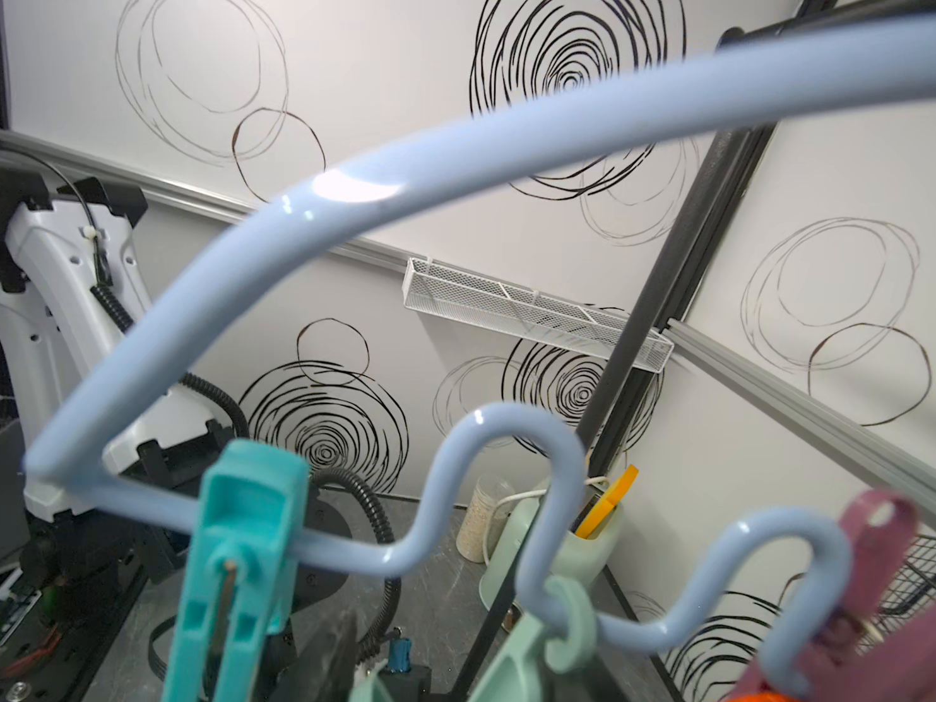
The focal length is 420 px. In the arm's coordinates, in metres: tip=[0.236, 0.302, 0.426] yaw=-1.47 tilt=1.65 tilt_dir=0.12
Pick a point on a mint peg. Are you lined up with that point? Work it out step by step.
Mint peg: at (497, 682)
Spot straight below the gripper: (451, 618)
Offset right in the image ≈ 0.012 m
Offset up in the image ≈ -0.006 m
Image right, in the arm's axes = (cos(yaw), sin(yaw)) = (cos(-1.47), sin(-1.47)) = (0.101, -0.995)
Image up, in the arm's axes = (-sin(yaw), cos(yaw)) = (0.995, 0.101)
Move = offset right * image right + offset up * image up = 0.012 * (0.101, -0.995) + (-0.006) * (0.995, 0.101) = (-0.005, -0.013) m
New position = tip + move = (0.236, 0.302) + (-0.005, -0.013) = (0.231, 0.289) m
Length of the move = sqrt((-0.005)^2 + (-0.013)^2) = 0.014 m
Lined up (within 0.02 m)? 0.014 < 0.02, so yes
